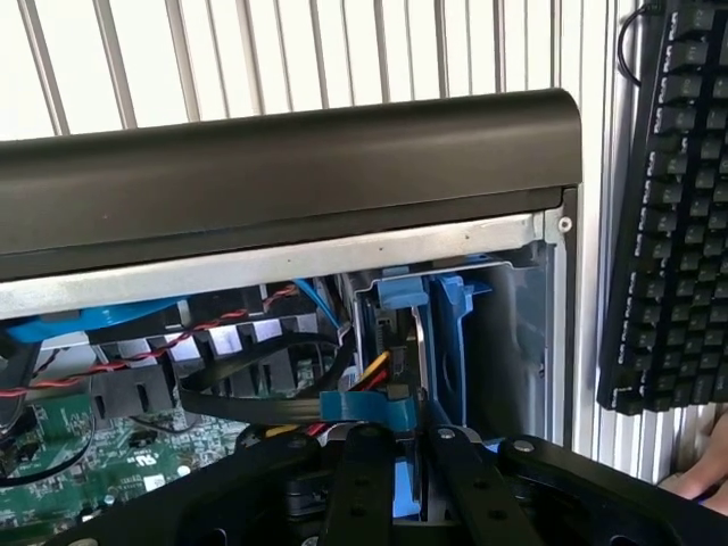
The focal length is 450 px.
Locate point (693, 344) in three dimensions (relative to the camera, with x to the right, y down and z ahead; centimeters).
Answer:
(24.9, 5.0, 33.4)

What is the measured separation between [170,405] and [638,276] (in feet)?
1.04

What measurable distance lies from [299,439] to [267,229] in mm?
61

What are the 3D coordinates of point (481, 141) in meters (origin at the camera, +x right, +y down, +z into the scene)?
(0.036, -0.042, 0.137)

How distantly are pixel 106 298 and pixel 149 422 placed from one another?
0.21 m

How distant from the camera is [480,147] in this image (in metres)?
0.14

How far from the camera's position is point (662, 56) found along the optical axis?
28.9 cm

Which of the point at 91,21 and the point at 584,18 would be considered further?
the point at 584,18

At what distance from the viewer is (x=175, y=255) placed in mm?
131

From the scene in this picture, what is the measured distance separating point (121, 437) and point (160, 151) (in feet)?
0.83

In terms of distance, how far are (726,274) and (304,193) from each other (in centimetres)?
34.5

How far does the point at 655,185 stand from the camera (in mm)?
300

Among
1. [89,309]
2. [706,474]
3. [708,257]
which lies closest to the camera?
[89,309]

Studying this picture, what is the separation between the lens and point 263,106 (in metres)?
0.28

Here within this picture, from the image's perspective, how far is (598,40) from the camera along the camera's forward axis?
0.30 m

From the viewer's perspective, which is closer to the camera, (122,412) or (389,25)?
(122,412)

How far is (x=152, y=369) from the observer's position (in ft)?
0.70

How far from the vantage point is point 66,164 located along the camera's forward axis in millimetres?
124

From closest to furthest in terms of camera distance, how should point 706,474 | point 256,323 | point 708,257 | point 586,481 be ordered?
point 586,481 → point 256,323 → point 708,257 → point 706,474

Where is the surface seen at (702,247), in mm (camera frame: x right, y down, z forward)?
(241, -22, 314)

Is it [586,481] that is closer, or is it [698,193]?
[586,481]

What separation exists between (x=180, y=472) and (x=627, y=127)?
405 mm

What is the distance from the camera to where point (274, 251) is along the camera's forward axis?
0.14 m
